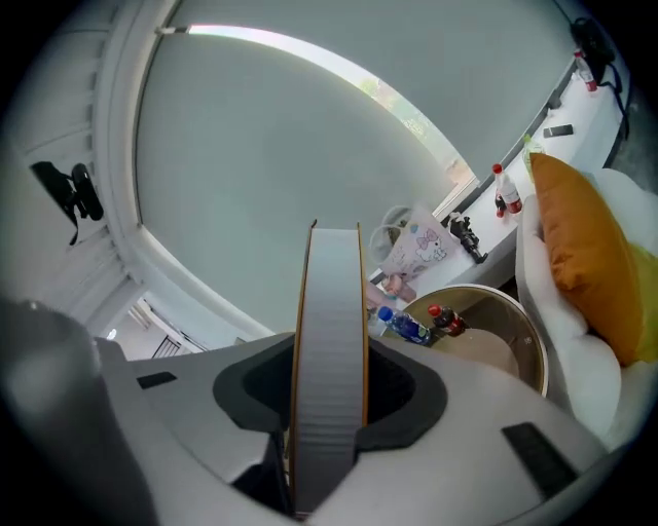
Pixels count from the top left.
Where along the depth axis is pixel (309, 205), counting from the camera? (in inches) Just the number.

28.3

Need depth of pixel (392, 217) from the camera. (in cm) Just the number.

69.5

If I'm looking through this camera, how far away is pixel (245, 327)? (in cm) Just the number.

125.6

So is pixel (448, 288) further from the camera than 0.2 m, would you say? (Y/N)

Y

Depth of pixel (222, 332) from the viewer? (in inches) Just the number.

57.3

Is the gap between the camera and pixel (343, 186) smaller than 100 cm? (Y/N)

Y

